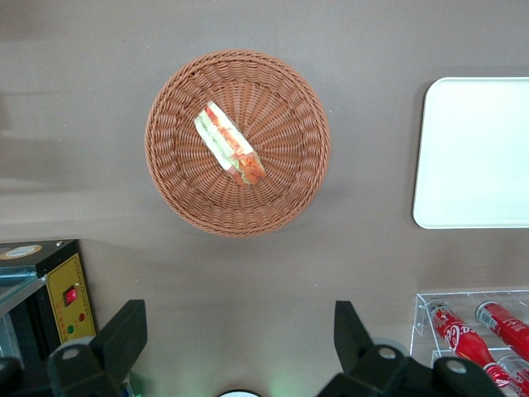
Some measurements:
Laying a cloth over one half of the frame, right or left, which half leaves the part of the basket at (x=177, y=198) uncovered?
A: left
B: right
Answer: B
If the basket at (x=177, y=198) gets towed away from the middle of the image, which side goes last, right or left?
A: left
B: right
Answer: B
